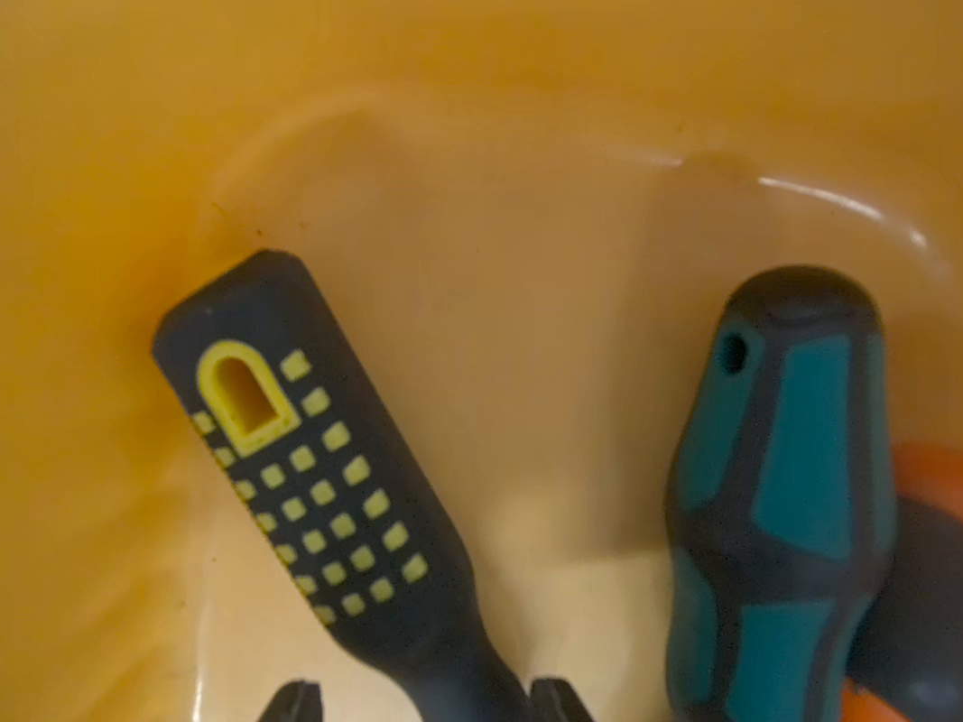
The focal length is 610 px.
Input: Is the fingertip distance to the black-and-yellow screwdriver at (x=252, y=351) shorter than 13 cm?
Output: Yep.
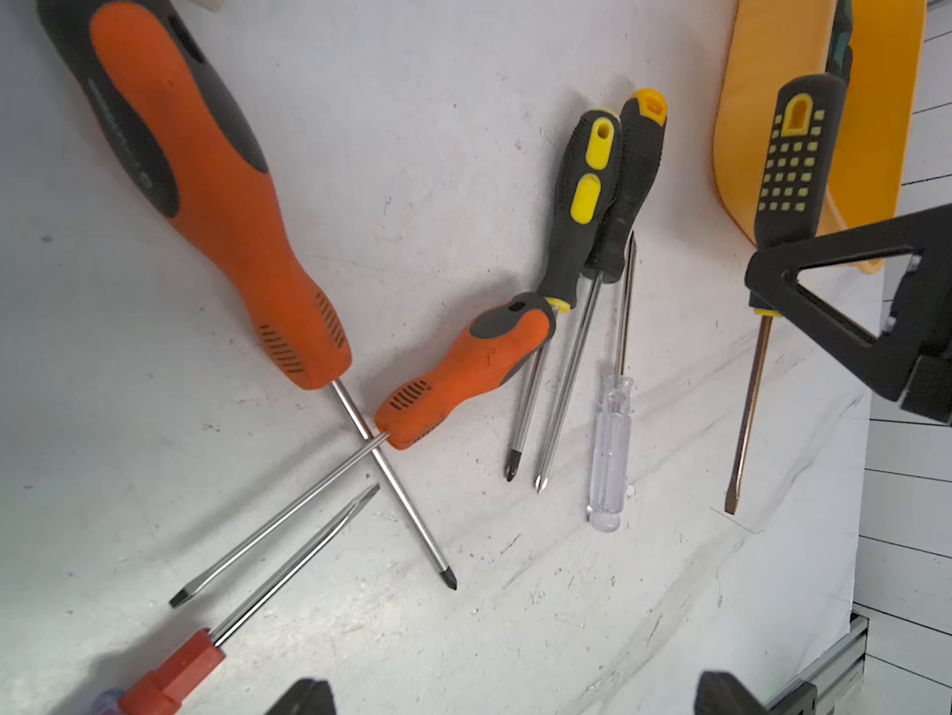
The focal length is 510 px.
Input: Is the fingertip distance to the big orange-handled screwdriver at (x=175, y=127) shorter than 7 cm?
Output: Nope.
